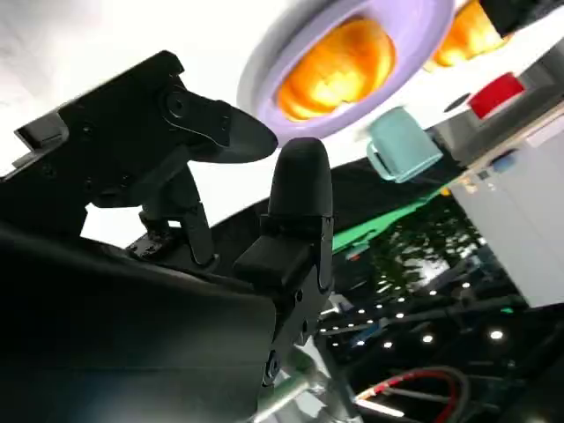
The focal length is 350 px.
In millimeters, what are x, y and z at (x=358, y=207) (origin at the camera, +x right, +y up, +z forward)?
(223, 22, 1019)

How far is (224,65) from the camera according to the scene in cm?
24.0

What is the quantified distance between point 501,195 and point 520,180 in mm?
186

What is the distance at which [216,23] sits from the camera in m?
0.203

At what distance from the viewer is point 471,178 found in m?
2.438

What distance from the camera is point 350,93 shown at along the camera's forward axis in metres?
0.273

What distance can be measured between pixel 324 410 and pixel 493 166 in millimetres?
1782

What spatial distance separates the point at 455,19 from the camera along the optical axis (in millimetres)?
346

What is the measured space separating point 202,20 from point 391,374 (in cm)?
543.8

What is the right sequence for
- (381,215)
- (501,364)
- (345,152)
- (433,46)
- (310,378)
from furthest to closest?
(501,364) → (310,378) → (381,215) → (345,152) → (433,46)

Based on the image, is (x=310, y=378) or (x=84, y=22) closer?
(x=84, y=22)

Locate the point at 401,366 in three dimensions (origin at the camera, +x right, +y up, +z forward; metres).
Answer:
(1.667, -2.126, 4.812)

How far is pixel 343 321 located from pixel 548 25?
5085mm

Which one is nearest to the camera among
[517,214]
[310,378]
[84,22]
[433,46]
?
[84,22]

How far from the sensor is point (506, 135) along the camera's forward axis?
1.898 m

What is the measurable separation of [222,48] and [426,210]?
14.645 feet

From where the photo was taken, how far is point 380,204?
1.048 metres

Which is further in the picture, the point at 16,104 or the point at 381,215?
the point at 381,215

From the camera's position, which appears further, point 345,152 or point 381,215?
point 381,215

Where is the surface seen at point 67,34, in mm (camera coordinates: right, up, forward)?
(-104, 87, 165)

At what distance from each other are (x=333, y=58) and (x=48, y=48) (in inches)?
6.88

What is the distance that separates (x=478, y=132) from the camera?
2.030 meters

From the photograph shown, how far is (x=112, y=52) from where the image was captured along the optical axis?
0.612 feet
